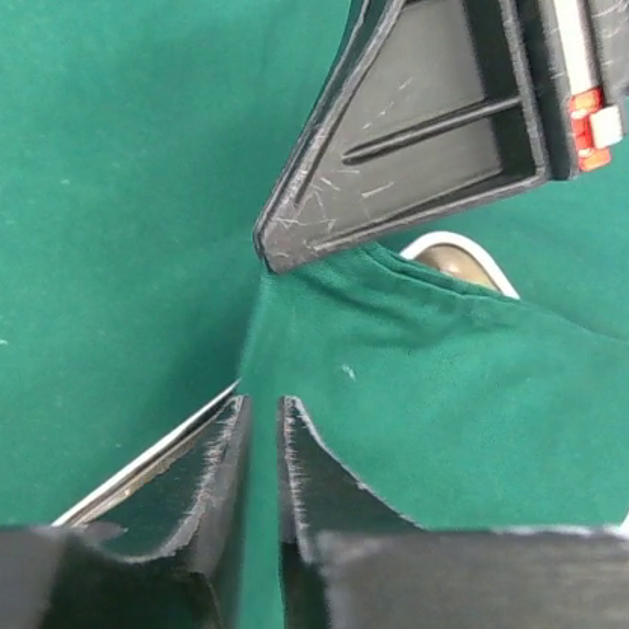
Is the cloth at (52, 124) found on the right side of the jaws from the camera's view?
No
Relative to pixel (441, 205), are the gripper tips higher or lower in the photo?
Lower
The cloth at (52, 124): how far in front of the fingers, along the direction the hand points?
About 15.0 centimeters
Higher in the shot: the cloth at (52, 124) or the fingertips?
The cloth at (52, 124)
